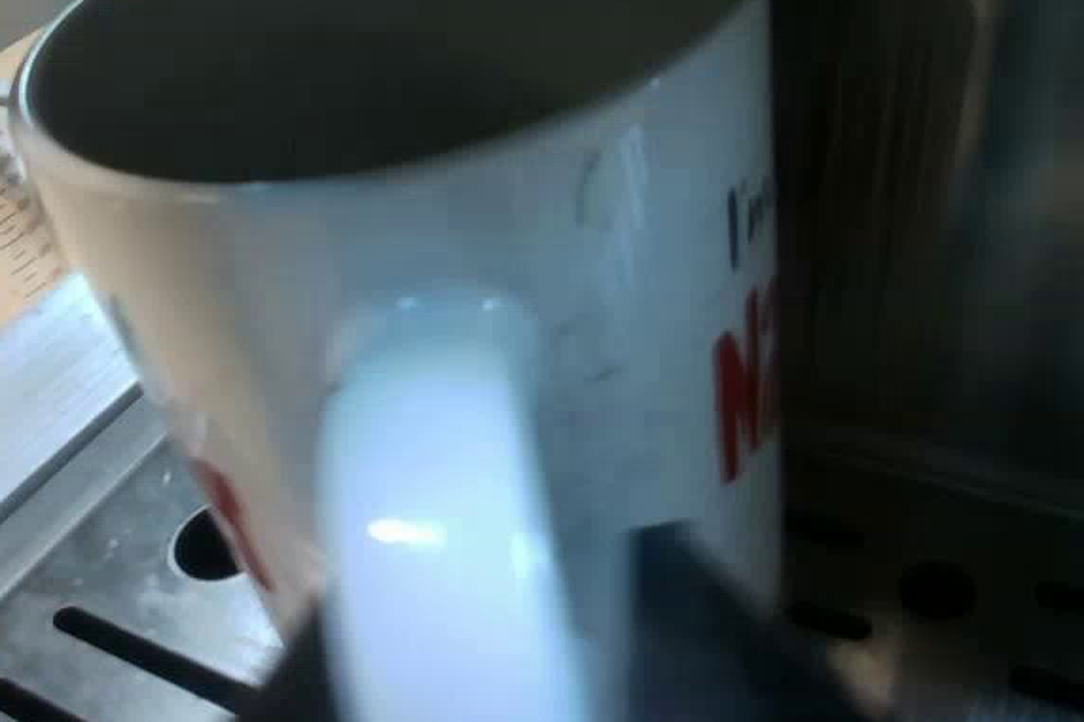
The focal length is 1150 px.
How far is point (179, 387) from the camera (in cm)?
12.1
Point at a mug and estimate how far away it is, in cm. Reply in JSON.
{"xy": [404, 179], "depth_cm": 9.5}
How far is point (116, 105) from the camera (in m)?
0.14
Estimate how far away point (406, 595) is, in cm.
8.4
